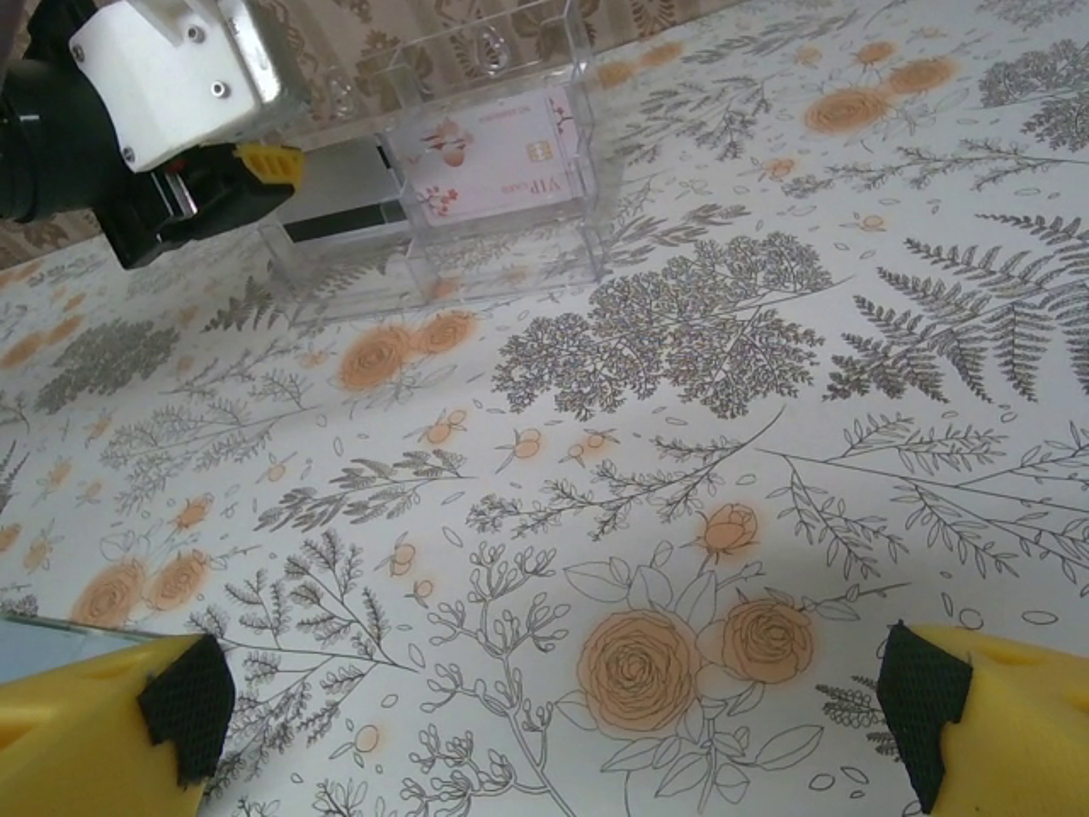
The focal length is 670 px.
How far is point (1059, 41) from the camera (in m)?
0.325
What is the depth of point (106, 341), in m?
0.482
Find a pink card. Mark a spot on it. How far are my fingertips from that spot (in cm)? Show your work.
Where the fingertips would meet: pixel (558, 661), depth: about 9.3 cm
Pink card: pixel (494, 157), depth: about 33.1 cm
Ahead = object depth - fingertip depth = 33.1 - 9.3 = 23.8 cm
Right of the fingertips: about -2.9 cm
Down from the fingertips: about -16.1 cm
Total distance = sqrt(ahead^2 + right^2 + down^2) = sqrt(23.8^2 + (-2.9)^2 + (-16.1)^2) = 28.9 cm
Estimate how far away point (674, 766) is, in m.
0.190
